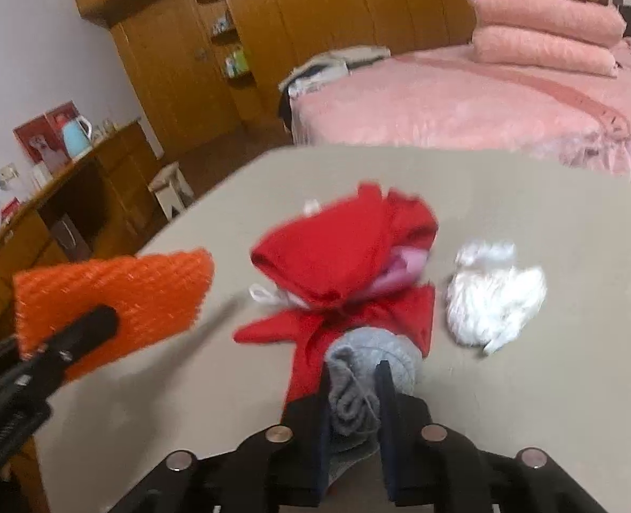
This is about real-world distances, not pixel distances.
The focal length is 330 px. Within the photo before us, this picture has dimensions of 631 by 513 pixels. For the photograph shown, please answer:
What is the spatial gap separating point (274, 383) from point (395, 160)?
0.982ft

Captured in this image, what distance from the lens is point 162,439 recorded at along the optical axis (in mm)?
184

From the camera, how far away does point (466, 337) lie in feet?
0.533

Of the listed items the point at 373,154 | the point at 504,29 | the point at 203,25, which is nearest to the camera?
the point at 373,154

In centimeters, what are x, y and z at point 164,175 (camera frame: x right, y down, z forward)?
(-97.0, -53.3, 190.9)

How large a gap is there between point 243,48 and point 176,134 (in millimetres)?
1313

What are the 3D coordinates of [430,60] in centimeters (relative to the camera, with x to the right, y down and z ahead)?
(51.3, -95.7, 130.0)

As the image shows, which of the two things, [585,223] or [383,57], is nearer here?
[585,223]

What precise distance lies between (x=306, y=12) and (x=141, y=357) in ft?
10.218

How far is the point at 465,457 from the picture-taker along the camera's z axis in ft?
0.195

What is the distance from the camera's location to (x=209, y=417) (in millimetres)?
188

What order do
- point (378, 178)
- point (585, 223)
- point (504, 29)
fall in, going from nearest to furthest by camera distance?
point (585, 223)
point (378, 178)
point (504, 29)

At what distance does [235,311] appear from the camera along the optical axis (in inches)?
10.27

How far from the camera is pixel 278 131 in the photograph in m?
2.789

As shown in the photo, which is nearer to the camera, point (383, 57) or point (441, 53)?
point (441, 53)

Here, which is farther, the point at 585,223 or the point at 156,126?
the point at 156,126

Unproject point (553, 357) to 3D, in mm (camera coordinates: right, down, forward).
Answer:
(132, 54, 141)

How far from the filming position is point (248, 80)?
2.817 metres

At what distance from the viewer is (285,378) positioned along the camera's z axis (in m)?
0.195

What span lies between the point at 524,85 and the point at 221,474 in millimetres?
1028

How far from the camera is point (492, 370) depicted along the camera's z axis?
0.499ft

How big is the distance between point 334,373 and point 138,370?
218 mm

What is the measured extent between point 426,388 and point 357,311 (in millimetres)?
64
